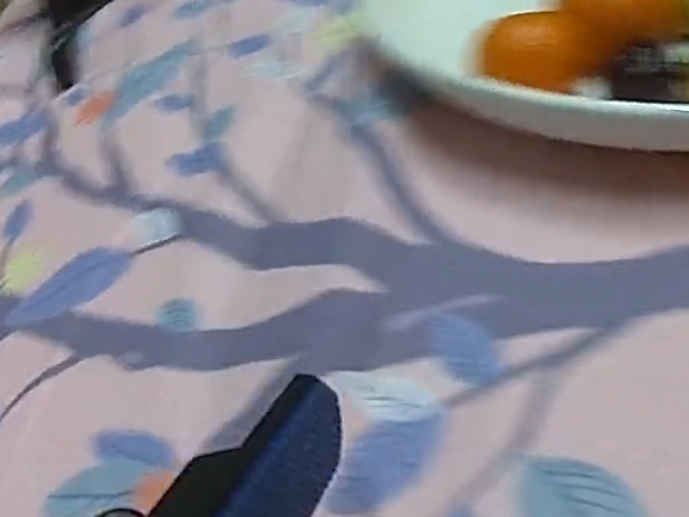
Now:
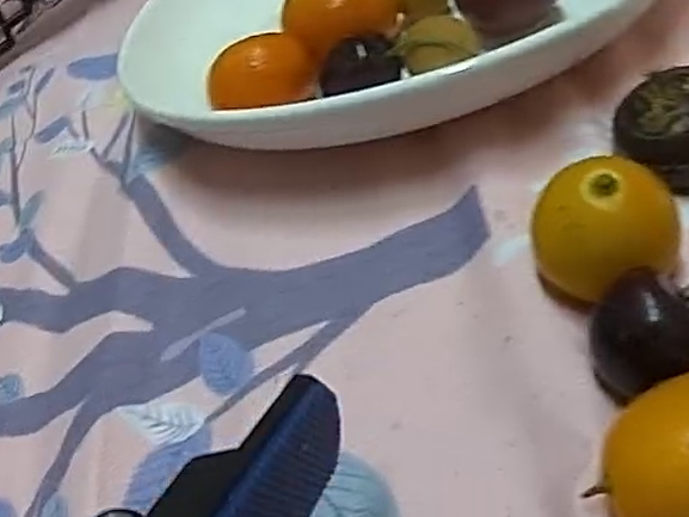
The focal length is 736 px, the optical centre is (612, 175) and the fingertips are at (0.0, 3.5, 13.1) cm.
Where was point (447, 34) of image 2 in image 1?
out of view
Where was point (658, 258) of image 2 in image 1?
out of view
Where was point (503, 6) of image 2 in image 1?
out of view
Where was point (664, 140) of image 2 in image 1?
out of view
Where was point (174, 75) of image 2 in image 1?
[417, 27]
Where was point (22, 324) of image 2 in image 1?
[200, 246]
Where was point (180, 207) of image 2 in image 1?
[418, 168]
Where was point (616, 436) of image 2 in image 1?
out of view
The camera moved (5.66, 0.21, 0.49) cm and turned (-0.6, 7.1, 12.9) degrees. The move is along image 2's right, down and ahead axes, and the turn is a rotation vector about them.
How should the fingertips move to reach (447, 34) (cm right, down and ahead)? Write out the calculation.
Same point in image 1: out of view, so can't triangulate
Estimated depth ≈ 23.1 cm
Right of the camera ≈ -5.4 cm
Down from the camera ≈ -4.6 cm
Offset = (right, down, depth) - fingertips = (-5.4, -4.6, 23.1) - (0.0, 3.5, 13.1) = (-5.4, -8.1, 10.0) cm
Would closing now pinch that exact spot? no
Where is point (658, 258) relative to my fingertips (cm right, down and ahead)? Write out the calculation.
Same point in image 1: out of view, so can't triangulate
Estimated depth ≈ 16.6 cm
Right of the camera = (x - centre x) · depth / focal length = (658 - 612) · 16.6 / 736 = 1.0 cm
Down from the camera = (y - centre y) · depth / focal length = (258 - 175) · 16.6 / 736 = 1.9 cm
Offset = (right, down, depth) - fingertips = (1.0, 1.9, 16.6) - (0.0, 3.5, 13.1) = (1.0, -1.6, 3.5) cm
Would closing now pinch that exact spot? no
